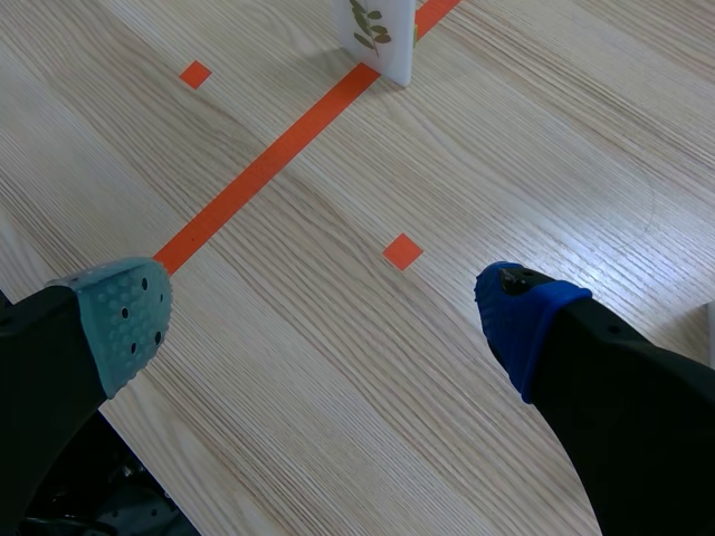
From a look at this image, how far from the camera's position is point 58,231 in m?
0.31

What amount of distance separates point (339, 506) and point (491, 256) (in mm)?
184

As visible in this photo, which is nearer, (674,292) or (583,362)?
(583,362)

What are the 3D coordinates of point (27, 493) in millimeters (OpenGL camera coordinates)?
(-59, -40, -76)

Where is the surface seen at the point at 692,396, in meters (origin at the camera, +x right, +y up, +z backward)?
(0.046, -0.018, -0.060)

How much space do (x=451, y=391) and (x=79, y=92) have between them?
364 mm

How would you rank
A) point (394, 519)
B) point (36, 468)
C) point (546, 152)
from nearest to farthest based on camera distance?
point (36, 468) → point (394, 519) → point (546, 152)

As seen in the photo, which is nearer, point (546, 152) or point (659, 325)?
point (659, 325)

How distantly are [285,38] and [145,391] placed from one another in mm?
284

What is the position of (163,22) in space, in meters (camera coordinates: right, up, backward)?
(-0.167, 0.203, -0.359)

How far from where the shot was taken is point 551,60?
332mm

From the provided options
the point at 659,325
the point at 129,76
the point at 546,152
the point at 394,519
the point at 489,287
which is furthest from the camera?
the point at 129,76

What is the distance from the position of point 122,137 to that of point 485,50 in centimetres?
28.8

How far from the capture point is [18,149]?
333 millimetres

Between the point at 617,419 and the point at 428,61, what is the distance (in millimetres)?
321

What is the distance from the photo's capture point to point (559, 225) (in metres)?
0.30

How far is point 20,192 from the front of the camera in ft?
1.06

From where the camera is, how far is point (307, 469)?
265 mm

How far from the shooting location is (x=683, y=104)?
0.32 metres

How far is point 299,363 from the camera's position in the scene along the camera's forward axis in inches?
11.11

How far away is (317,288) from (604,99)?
0.829 ft

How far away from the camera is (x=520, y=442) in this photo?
263 mm

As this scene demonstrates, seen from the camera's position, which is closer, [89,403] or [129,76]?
[89,403]
